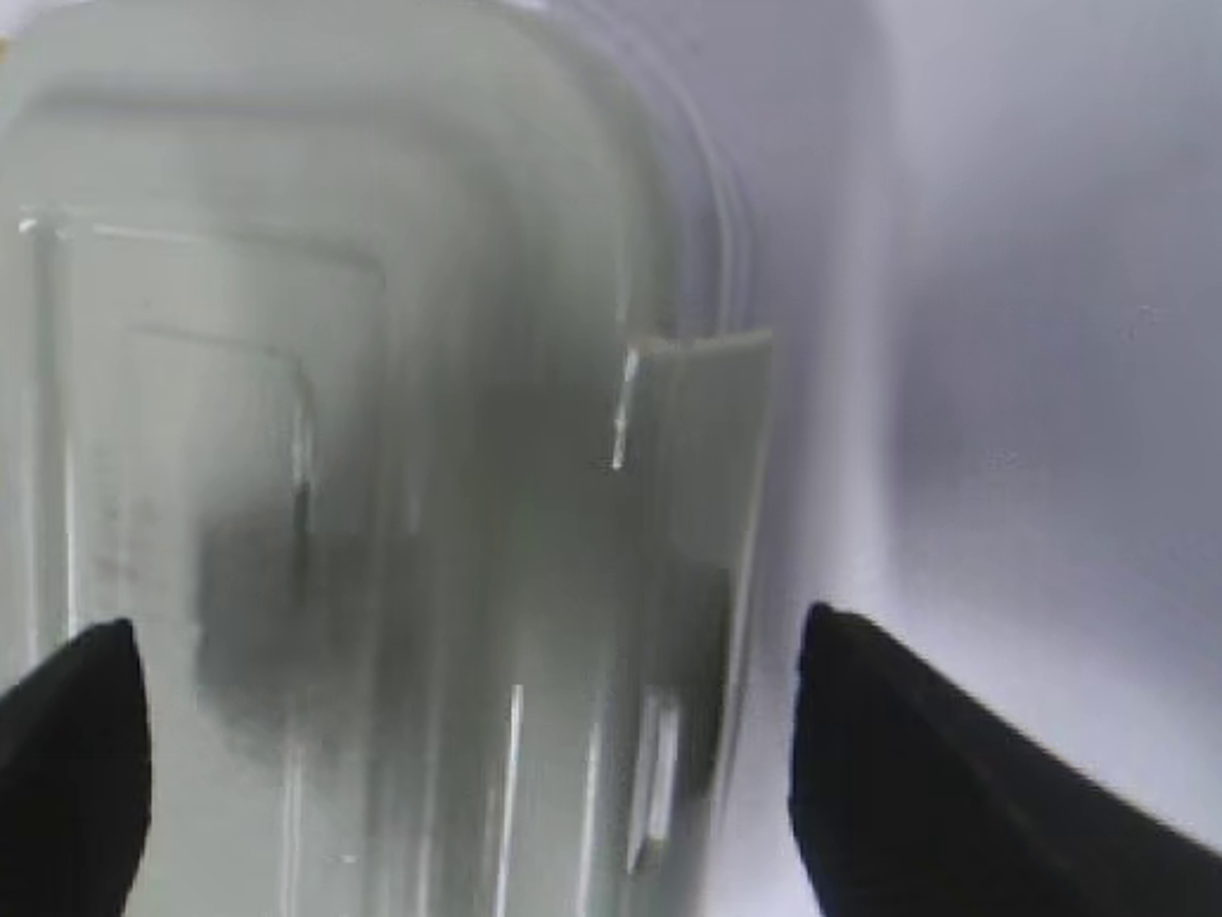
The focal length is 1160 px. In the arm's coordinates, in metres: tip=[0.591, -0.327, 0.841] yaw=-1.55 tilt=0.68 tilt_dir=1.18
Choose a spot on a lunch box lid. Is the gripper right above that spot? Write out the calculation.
Lunch box lid: pixel (358, 522)
Going straight down, the gripper lands at: (467, 696)
Gap right in the image ≈ -0.005 m
Gap up in the image ≈ 0.020 m
Image right, in the arm's axes = (cos(yaw), sin(yaw)) = (cos(-1.55), sin(-1.55)) = (0.021, -1.000)
Image up, in the arm's axes = (-sin(yaw), cos(yaw)) = (1.000, 0.021)
Move = gap right × image right + gap up × image up = -0.005 × (0.021, -1.000) + 0.020 × (1.000, 0.021) = (0.020, 0.005) m
Target = tip + move = (0.591, -0.327) + (0.020, 0.005) = (0.611, -0.322) m
Distance to move = √(0.020² + 0.005²) = 0.021 m
Lined up (within 0.02 m)? 0.021 ≥ 0.02, so no
